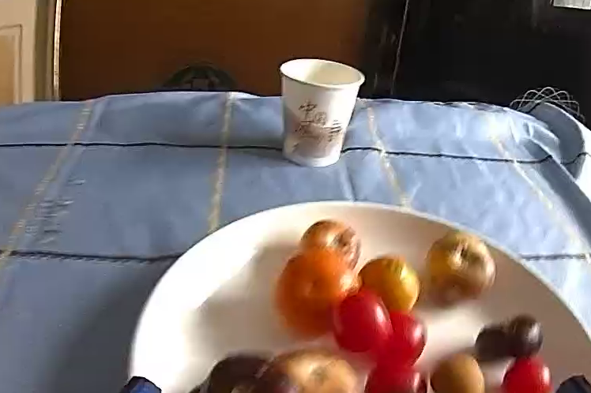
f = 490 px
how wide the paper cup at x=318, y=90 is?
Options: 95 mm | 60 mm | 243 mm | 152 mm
60 mm
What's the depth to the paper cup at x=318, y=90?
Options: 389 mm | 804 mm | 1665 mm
389 mm
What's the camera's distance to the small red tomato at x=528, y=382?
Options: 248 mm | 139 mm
248 mm
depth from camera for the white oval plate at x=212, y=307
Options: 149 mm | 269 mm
269 mm
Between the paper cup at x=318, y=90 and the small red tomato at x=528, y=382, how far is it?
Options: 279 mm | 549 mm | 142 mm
279 mm
